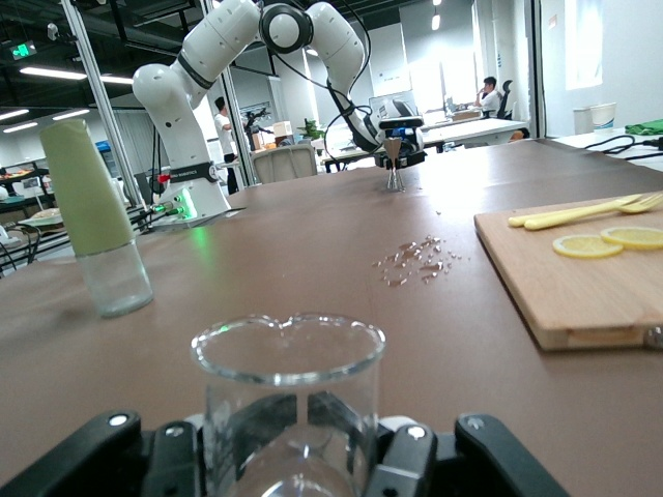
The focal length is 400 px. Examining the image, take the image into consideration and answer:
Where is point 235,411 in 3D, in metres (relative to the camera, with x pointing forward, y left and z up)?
(0.113, 0.028, -0.046)

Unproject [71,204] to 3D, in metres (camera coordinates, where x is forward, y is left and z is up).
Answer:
(0.459, 0.303, 0.053)

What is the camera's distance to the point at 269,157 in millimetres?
2687

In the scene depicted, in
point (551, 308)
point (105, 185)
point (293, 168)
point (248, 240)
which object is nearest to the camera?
point (551, 308)

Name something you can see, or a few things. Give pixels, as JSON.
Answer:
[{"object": "glass", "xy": [287, 399]}]

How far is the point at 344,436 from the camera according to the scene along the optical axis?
11.8cm

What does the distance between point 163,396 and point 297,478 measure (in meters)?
0.234

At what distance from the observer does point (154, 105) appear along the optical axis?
94.2 centimetres

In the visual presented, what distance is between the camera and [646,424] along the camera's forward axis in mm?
200

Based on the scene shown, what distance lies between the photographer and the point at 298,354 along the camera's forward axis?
0.151 m

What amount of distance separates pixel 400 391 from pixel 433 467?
0.164 metres

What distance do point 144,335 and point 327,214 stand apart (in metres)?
0.499

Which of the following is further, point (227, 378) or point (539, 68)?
point (539, 68)

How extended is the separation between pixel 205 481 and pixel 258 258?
1.810 feet

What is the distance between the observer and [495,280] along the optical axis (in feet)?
1.297

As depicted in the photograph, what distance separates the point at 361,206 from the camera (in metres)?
0.873

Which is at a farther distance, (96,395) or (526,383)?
(96,395)

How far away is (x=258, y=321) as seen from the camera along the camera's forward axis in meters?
0.162
